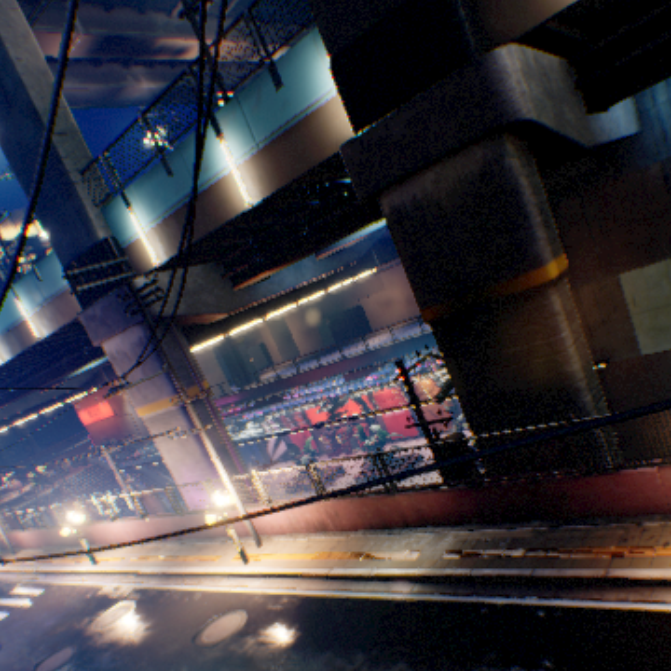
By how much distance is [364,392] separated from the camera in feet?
102

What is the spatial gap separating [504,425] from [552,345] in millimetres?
2405

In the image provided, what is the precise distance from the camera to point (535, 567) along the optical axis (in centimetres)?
1097

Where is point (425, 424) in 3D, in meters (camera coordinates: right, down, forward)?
(2.50, 2.54, 16.30)

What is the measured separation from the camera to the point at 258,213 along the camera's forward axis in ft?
67.0

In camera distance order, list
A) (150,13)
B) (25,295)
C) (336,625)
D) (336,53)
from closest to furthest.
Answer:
(336,625), (336,53), (25,295), (150,13)

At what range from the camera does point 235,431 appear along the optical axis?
2059 inches

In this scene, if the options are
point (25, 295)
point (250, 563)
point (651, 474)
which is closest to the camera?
point (651, 474)

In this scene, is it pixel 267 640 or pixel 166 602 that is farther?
pixel 166 602

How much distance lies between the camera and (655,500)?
11.0 metres

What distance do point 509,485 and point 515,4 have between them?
9.50 meters

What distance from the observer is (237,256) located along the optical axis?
23658 millimetres

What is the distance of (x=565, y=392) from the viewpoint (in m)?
13.2

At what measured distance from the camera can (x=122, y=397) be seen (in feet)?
187

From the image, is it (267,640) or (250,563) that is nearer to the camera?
(267,640)

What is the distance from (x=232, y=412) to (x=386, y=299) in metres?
27.9

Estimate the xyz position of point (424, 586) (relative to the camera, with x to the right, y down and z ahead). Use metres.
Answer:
(1.93, 5.51, 12.28)

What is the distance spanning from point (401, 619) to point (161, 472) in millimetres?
45825

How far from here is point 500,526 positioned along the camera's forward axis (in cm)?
1307

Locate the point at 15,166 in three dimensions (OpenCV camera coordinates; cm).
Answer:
(-1134, -573, 2280)

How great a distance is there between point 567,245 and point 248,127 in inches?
460

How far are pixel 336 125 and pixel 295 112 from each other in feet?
4.08

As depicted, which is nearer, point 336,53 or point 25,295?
point 336,53
